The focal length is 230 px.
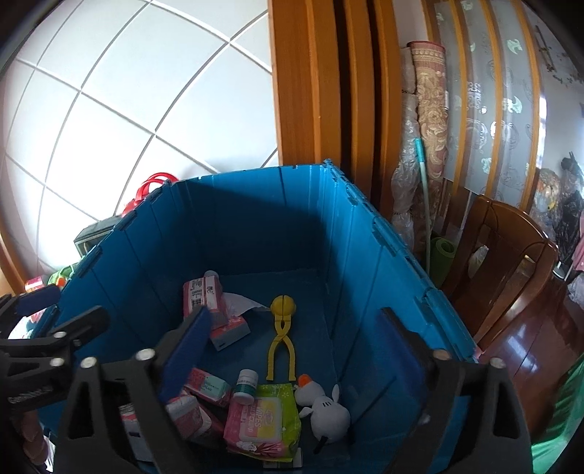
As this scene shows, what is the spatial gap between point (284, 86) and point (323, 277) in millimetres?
582

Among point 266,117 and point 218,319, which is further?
point 266,117

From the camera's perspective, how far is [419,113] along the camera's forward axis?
29.10 inches

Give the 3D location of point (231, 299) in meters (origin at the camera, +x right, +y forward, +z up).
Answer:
(-0.134, 0.477, -0.118)

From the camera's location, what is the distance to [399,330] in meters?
0.084

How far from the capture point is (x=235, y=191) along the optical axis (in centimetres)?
50.7

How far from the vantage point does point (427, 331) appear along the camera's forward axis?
0.435ft

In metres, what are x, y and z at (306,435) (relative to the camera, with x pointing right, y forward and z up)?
(0.024, 0.269, -0.308)

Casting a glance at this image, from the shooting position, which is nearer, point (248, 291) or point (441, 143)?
point (248, 291)

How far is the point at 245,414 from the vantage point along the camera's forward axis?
0.272 meters

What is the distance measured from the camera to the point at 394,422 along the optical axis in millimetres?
147

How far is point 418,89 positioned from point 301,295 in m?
0.973

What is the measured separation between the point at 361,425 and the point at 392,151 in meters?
0.881

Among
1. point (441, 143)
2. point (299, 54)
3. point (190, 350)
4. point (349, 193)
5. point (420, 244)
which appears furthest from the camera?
point (420, 244)

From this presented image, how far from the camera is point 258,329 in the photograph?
18.50 inches

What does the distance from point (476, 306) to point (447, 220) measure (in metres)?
0.567

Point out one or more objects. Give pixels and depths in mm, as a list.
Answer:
- white plush (325, 404): 278 mm
- green wipes pack (266, 419): 265 mm
- yellow clip toy (281, 332): 430 mm
- deep blue crate (368, 262): 252 mm
- pink tissue pack (200, 297): 407 mm
- white pill bottle (246, 384): 300 mm

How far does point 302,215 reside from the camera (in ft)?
1.803
